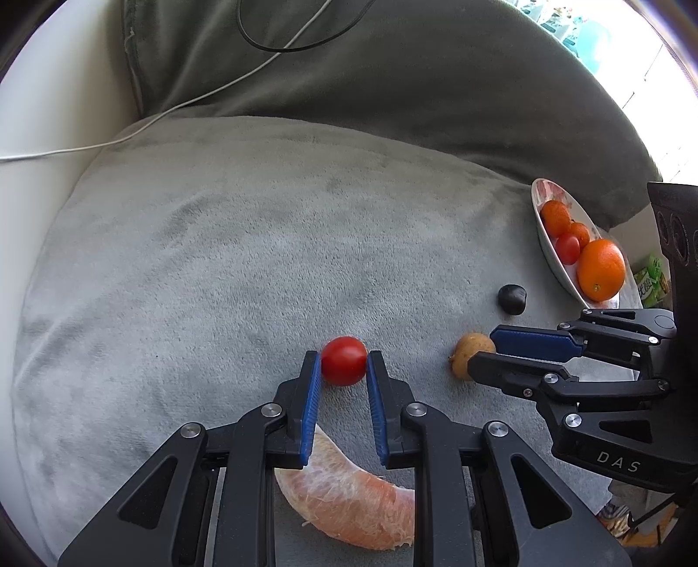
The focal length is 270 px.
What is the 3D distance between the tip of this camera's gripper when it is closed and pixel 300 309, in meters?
0.037

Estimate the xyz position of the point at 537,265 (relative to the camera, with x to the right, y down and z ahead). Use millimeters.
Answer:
(184, -24, 206)

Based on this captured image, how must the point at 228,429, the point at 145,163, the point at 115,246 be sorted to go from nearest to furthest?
the point at 228,429, the point at 115,246, the point at 145,163

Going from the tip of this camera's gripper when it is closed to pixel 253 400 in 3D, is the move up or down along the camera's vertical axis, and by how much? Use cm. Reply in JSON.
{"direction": "down", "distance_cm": 2.0}

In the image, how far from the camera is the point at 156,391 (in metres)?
0.107

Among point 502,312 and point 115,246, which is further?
point 502,312

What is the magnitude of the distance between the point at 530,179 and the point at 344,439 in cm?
37.7

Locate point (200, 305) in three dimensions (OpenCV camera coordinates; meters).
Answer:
(-0.079, 0.009, 0.132)

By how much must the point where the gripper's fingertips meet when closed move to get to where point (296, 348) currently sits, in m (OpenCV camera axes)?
(-0.025, -0.005, 0.006)

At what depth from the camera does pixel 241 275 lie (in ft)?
0.476

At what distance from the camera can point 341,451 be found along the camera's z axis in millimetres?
118

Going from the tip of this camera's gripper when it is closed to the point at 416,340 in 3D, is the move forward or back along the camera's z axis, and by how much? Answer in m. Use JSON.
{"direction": "forward", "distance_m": 0.021}

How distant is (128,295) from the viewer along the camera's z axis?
0.402 feet

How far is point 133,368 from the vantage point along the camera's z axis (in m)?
0.108

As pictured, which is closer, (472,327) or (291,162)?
(472,327)

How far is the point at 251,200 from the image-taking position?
16.6cm

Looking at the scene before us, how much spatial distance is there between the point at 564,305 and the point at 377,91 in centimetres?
27.9

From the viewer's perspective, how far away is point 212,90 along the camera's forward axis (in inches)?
7.77

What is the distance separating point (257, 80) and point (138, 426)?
301 mm

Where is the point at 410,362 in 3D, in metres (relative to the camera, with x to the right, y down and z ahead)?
(0.038, 0.041, 0.146)

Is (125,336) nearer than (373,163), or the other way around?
(125,336)

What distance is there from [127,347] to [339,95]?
27.0cm

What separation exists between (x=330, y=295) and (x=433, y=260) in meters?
0.078

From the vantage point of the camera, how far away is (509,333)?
137mm

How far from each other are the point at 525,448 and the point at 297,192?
187mm

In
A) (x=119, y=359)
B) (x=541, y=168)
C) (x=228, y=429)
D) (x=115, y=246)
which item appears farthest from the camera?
(x=541, y=168)

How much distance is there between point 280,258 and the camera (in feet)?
0.507
